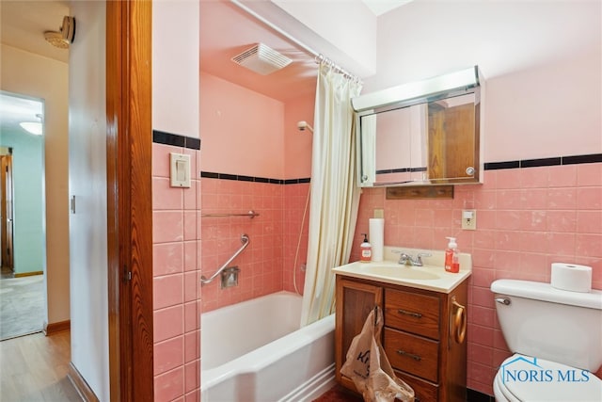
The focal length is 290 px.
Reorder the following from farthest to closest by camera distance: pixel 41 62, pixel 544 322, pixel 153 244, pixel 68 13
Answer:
1. pixel 41 62
2. pixel 68 13
3. pixel 544 322
4. pixel 153 244

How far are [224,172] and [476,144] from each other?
1678 mm

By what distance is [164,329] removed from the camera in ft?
3.47

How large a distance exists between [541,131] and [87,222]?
2267 mm

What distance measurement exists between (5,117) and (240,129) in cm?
251

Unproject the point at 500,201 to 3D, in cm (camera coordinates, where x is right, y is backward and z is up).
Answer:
(111, -161, -1)

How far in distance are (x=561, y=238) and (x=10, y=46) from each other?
3590 millimetres

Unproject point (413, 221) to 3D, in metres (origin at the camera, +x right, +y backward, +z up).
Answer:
(0.74, -1.92, -0.14)

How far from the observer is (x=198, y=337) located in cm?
116

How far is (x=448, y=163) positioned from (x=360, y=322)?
1060 mm

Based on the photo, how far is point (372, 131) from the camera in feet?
6.71

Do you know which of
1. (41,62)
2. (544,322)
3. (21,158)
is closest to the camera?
(544,322)

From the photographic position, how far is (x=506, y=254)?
5.23ft

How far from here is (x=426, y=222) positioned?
6.12 ft

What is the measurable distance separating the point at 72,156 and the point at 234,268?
4.15 feet

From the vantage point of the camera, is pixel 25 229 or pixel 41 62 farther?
pixel 25 229

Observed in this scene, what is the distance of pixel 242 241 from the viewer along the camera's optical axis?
91.7 inches

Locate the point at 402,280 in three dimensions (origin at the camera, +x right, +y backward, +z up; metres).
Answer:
(0.52, -1.48, -0.40)

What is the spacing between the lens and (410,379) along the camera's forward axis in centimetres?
147

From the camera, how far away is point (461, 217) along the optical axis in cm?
174

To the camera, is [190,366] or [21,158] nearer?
[190,366]

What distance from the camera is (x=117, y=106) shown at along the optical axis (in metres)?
0.98
